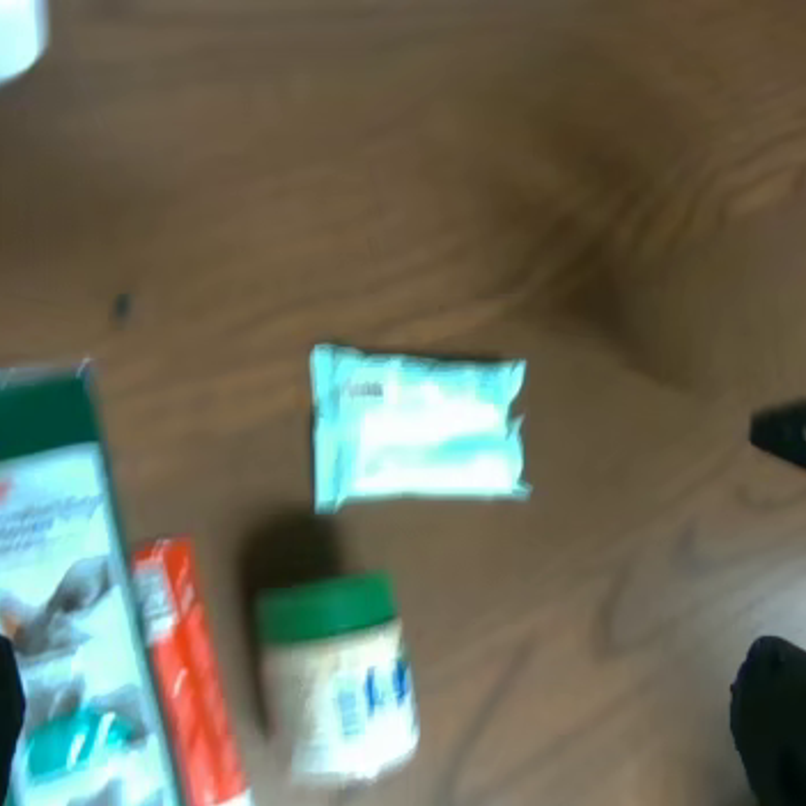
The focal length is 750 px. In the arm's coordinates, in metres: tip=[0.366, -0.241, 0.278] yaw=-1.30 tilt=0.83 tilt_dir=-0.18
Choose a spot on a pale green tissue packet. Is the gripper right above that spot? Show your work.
Pale green tissue packet: at (419, 435)
Going straight down, the gripper lands at: (102, 634)
Gap right in the picture ≈ 0.153 m
Gap up in the picture ≈ 0.107 m
Picture right, in the arm's axes = (cos(yaw), sin(yaw)) = (cos(-1.30), sin(-1.30)) = (0.267, -0.964)
Picture up, in the arm's axes = (-sin(yaw), cos(yaw)) = (0.964, 0.267)
Move = gap right × picture right + gap up × picture up = 0.153 × (0.267, -0.964) + 0.107 × (0.964, 0.267) = (0.144, -0.119) m
Target = tip + move = (0.366, -0.241) + (0.144, -0.119) = (0.510, -0.360) m
Distance to move = √(0.144² + (-0.119)²) = 0.187 m
Lined up (within 0.02 m)? 0.187 ≥ 0.02, so no
